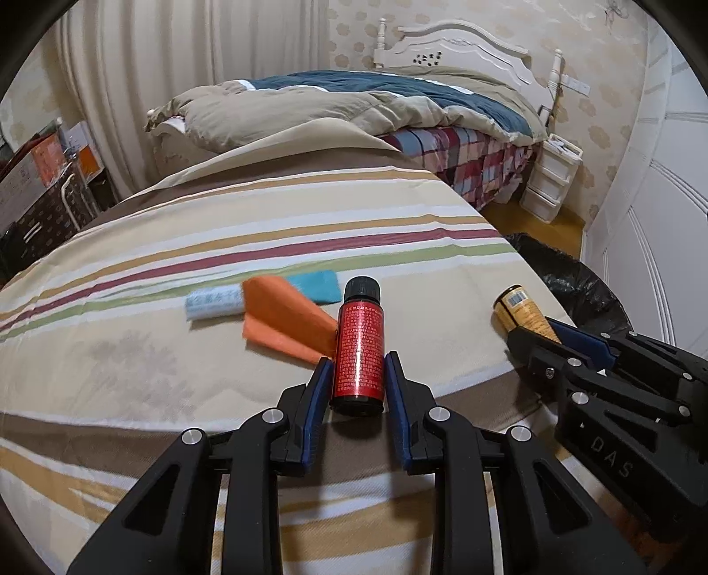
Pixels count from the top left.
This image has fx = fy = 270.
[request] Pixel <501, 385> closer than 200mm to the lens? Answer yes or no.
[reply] yes
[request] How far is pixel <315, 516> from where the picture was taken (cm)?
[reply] 8.5cm
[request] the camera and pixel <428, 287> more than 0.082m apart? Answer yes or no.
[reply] yes
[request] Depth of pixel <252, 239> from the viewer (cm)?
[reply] 19.3cm
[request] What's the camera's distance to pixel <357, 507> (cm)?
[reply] 8.8cm
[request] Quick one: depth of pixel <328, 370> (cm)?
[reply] 10.8cm
